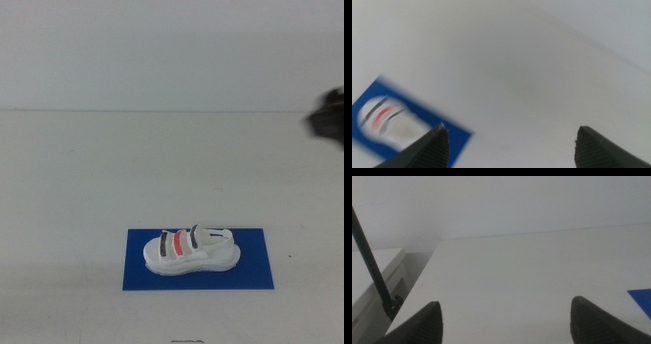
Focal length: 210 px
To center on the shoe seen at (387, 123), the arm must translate left.
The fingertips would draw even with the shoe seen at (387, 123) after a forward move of 18.2 cm.
